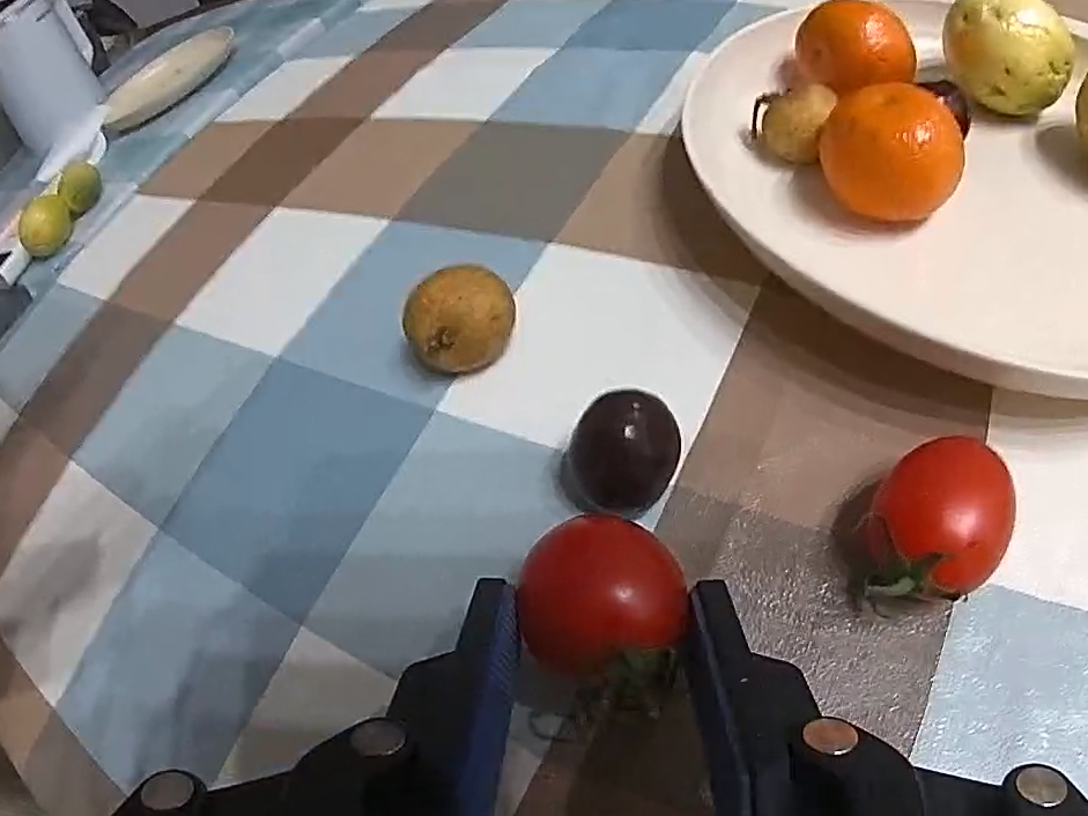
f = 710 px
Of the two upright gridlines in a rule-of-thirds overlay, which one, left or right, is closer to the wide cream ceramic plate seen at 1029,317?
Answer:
right
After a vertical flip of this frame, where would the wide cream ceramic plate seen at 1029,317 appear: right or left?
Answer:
right
